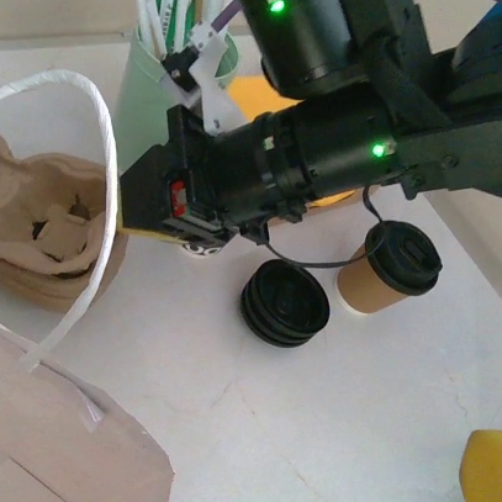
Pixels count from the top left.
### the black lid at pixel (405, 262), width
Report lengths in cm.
8.7

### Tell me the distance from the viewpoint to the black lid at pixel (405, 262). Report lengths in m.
0.495

